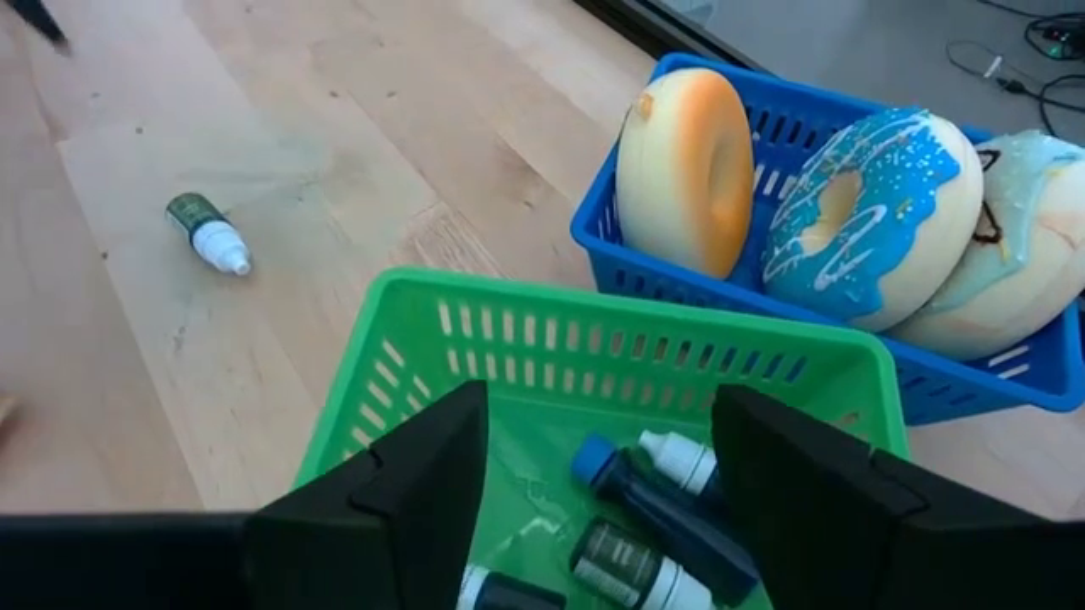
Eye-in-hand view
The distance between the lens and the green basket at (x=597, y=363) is 18 cm.
